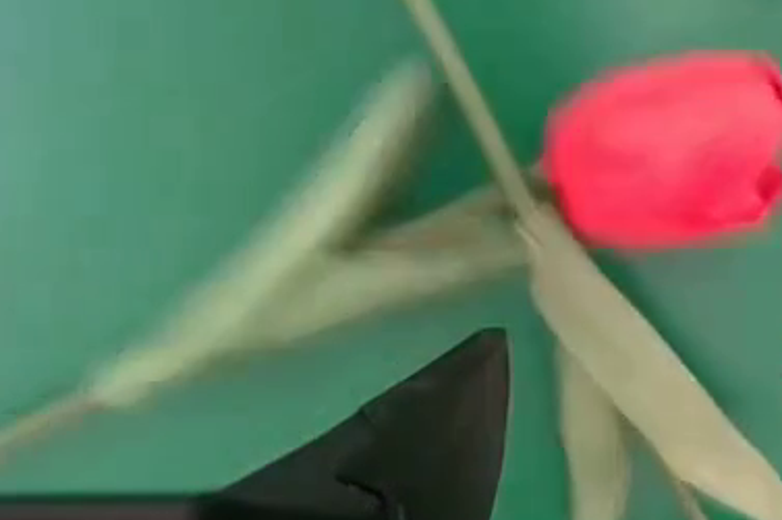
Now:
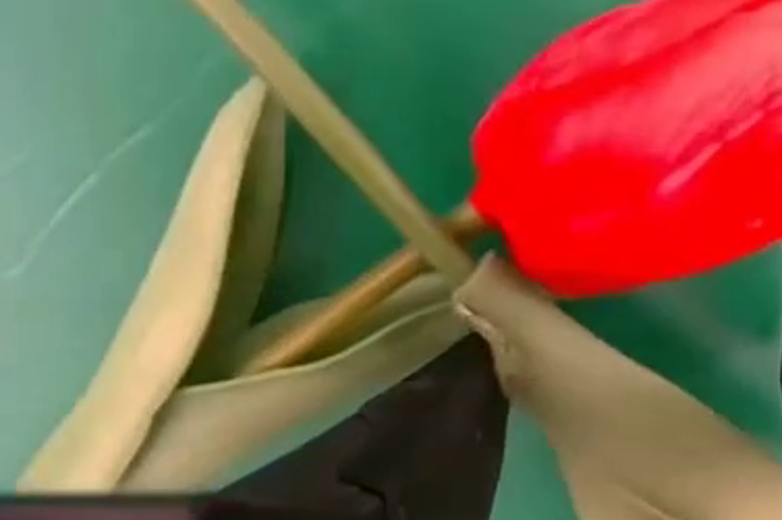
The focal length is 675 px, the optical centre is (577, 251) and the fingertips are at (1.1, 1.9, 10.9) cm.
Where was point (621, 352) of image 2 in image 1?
[621, 293]
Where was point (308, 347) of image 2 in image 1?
[413, 240]
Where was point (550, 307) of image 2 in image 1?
[578, 248]
